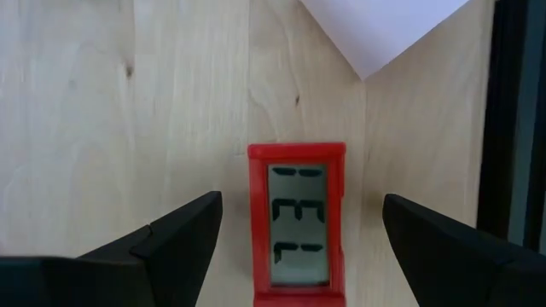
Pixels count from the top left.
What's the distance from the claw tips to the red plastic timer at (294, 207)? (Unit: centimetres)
0.7

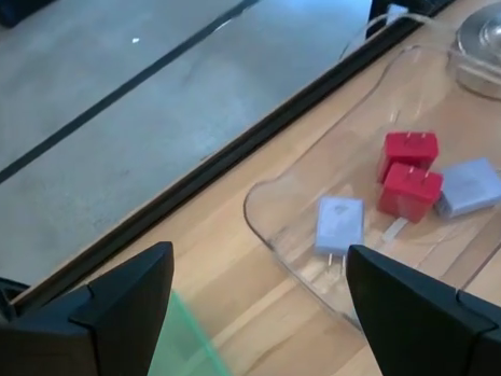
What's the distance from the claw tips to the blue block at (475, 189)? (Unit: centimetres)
32.8

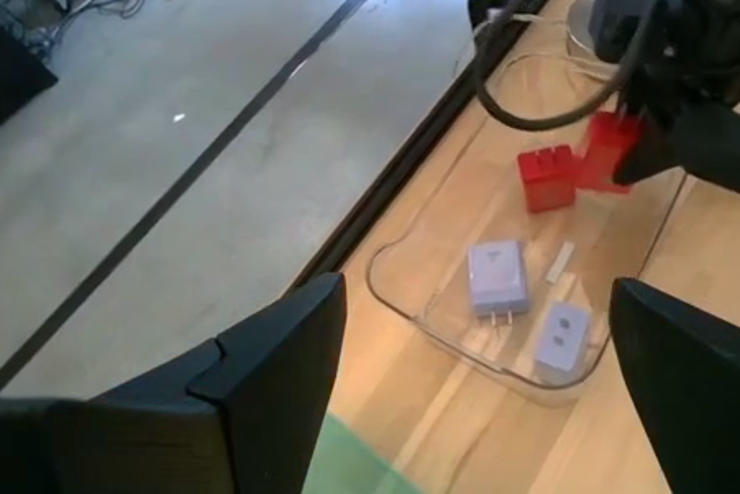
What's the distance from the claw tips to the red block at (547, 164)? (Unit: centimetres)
35.2

